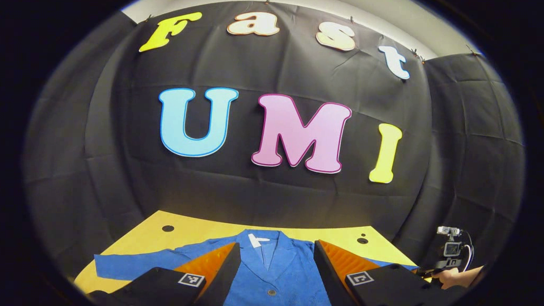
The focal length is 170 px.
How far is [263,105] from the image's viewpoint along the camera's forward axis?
0.612 m

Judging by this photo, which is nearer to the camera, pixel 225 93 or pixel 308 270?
pixel 308 270

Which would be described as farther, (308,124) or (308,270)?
(308,124)

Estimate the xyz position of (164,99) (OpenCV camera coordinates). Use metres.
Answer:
(-0.464, -0.279, 0.595)

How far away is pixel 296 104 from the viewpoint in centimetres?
62.4

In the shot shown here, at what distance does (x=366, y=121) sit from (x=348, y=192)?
0.369 metres

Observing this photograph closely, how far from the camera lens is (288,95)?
61.7 cm

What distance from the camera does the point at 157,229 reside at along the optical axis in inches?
20.87

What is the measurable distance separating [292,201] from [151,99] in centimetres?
82.5

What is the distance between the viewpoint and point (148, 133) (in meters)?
0.611

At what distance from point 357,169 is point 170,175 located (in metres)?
0.826

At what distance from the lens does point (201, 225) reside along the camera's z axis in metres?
0.644

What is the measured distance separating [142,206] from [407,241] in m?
1.568

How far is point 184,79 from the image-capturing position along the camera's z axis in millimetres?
595

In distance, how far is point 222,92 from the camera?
0.613 meters

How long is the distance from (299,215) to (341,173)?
0.278 m

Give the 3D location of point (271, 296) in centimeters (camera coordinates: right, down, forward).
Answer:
(-0.3, 39.6, 26.7)

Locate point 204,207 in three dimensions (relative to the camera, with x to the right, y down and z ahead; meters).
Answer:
(-0.306, 0.270, 0.673)

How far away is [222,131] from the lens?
0.630 m

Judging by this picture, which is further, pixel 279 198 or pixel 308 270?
pixel 279 198

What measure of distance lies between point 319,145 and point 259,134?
23.5 cm
